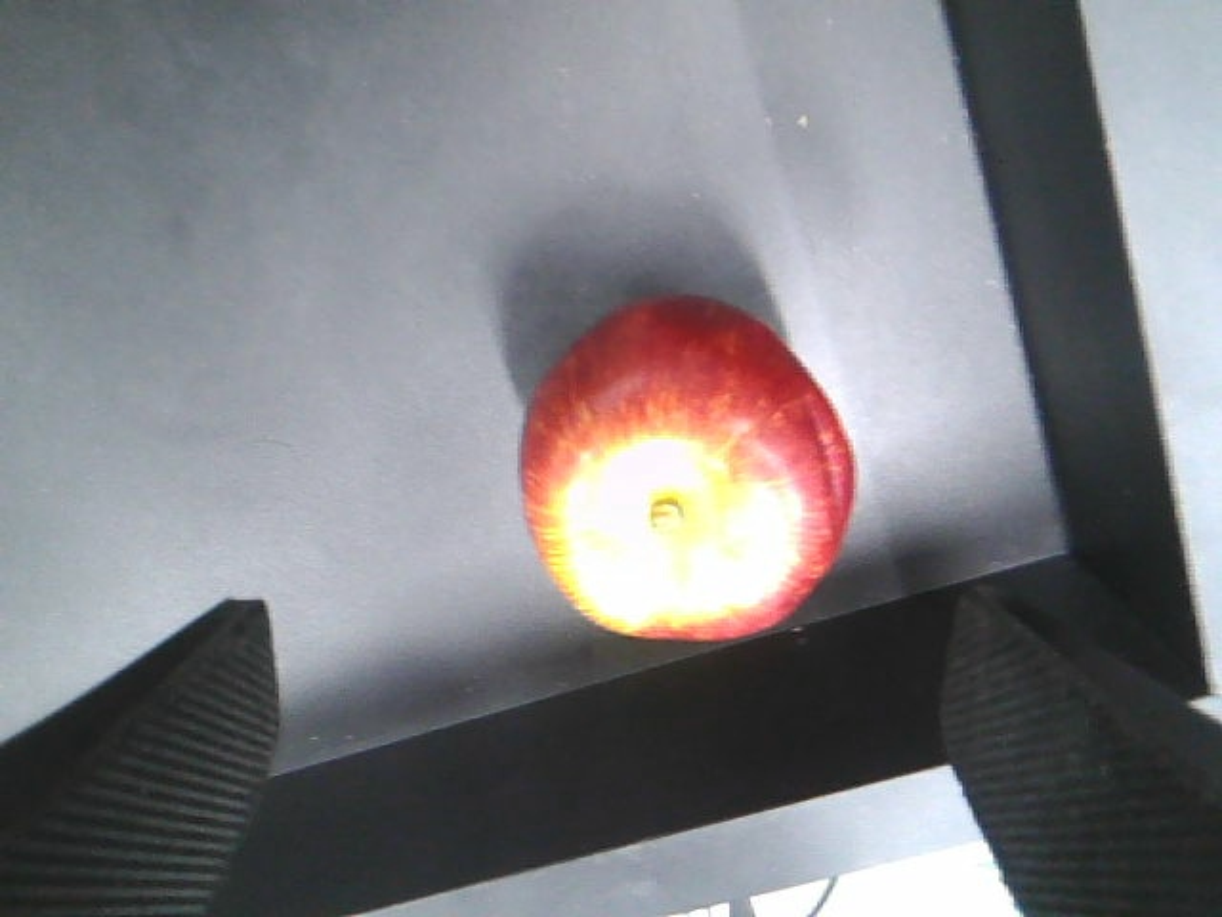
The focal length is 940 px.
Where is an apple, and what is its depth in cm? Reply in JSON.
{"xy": [690, 457], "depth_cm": 18.1}
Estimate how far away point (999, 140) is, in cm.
21.8
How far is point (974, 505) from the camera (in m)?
0.262
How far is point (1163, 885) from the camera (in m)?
0.078
